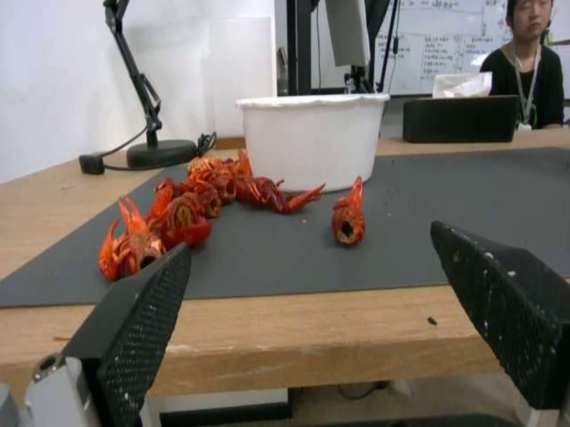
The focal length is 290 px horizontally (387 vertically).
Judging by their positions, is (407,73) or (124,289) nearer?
(124,289)

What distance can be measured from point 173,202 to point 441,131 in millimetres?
628

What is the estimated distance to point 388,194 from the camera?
0.365 m

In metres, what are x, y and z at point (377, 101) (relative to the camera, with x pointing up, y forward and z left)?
(0.108, 0.363, -0.117)

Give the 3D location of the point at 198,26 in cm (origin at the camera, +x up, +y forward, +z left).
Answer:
(34.8, 70.3, 21.1)

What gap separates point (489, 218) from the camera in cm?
28.9

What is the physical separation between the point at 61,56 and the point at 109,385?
34.78 inches

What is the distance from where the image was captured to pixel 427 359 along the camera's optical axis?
163 mm

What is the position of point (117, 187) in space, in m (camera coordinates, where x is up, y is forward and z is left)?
(0.036, 0.463, 0.268)

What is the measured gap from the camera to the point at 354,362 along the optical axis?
0.534ft

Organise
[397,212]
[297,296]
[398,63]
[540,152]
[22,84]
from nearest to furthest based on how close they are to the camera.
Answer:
[297,296] < [397,212] < [540,152] < [22,84] < [398,63]

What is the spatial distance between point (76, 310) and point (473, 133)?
763 millimetres

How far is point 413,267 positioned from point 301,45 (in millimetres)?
752

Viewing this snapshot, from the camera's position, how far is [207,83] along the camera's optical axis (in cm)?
73.7

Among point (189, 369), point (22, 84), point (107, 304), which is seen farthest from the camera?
point (22, 84)

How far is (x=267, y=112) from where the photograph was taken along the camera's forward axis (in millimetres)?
353

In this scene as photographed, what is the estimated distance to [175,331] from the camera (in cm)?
17.4

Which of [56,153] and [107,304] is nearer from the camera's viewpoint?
[107,304]

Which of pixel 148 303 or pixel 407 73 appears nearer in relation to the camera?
pixel 148 303

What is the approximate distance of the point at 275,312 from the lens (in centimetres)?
18.5

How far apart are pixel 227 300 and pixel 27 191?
468 mm

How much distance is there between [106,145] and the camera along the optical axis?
30.50 inches

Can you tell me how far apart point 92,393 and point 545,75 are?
89.34 inches
